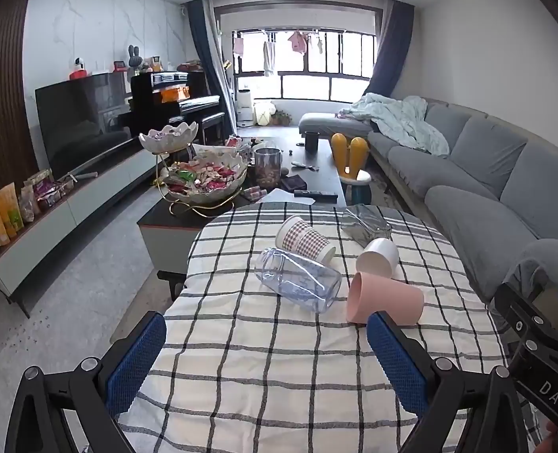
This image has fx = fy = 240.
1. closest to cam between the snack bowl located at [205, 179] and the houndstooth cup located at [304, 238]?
The houndstooth cup
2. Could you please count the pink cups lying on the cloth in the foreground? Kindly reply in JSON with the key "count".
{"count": 1}
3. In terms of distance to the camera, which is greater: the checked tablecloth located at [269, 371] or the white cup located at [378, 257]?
The white cup
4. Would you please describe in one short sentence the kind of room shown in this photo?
It is a living room with a large window at the far end.
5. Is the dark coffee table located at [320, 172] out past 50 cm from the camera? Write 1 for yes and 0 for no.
1
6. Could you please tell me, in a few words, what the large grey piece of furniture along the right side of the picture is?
A grey sofa
